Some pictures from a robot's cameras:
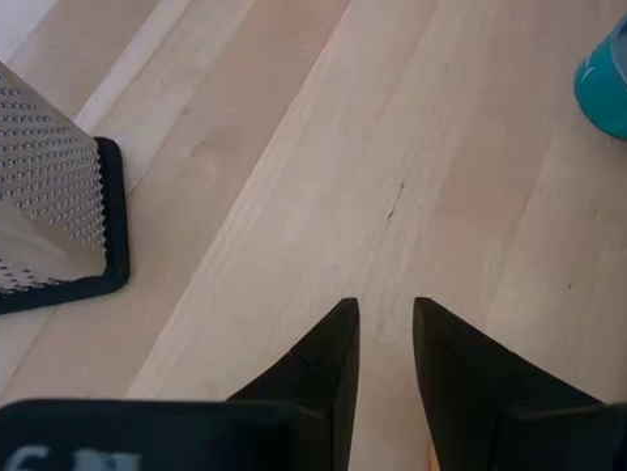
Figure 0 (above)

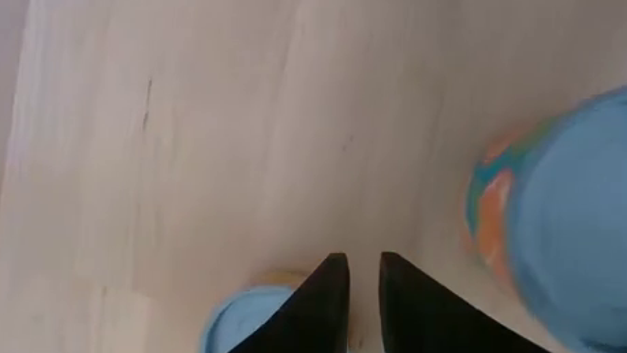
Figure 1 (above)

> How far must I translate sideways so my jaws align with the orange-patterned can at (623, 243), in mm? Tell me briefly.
Close to 62 millimeters right.
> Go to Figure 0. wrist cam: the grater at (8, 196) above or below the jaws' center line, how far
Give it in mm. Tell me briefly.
You need 23 millimeters up.
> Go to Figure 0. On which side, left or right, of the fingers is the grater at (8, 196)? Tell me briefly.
Hmm, left.
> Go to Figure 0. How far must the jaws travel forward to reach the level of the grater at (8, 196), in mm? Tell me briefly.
That'd be 31 millimeters.
